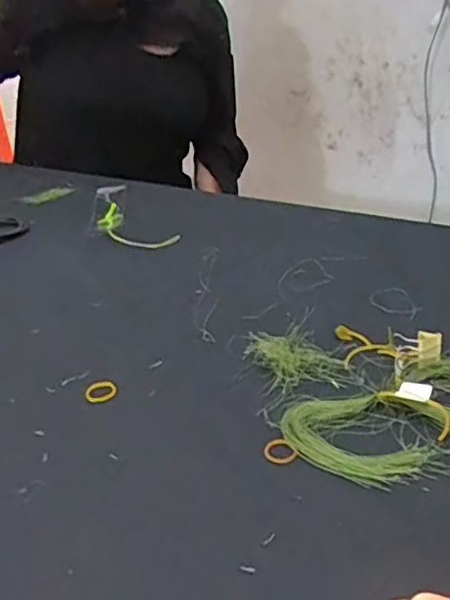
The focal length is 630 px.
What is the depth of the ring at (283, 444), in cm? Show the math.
Edge pixels: (263, 453), (298, 453)
Physical size ≈ 2.2 cm
Size in the image = 298 - 263 = 35 px
Distance from the camera = focal length × physical size / size in the image = 630 × 2.2 / 35 = 39.6 cm
